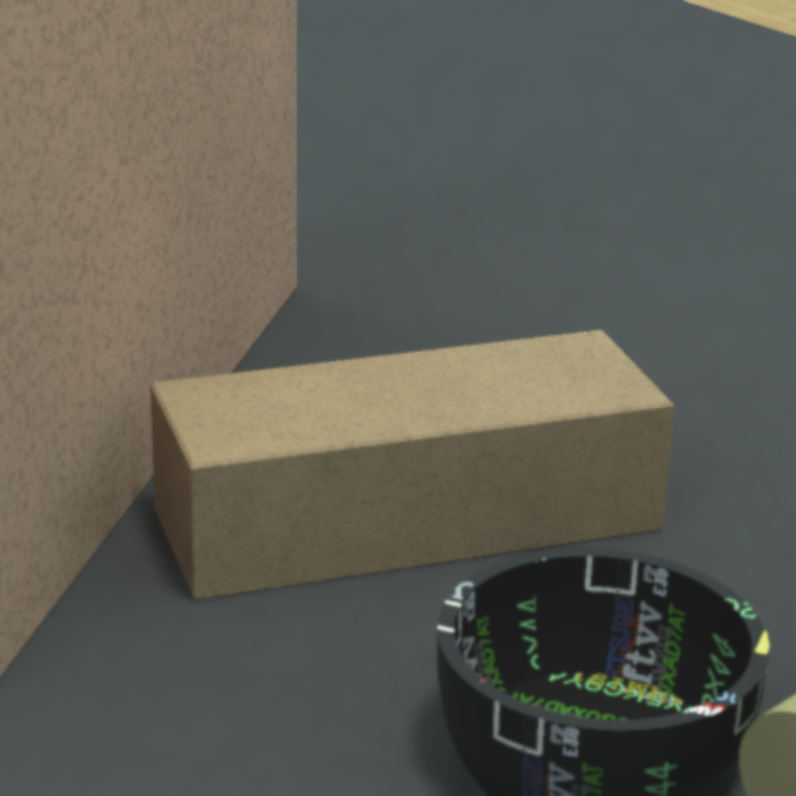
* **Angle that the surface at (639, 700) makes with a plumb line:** 90 deg
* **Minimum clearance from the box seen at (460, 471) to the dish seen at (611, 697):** 0.048 m
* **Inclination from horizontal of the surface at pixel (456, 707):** 86 deg
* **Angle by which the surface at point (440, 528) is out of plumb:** 0 deg
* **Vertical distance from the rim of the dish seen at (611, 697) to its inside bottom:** 0.027 m
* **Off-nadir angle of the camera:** 63 deg
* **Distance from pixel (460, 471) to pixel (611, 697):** 0.072 m
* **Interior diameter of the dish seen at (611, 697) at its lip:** 0.061 m
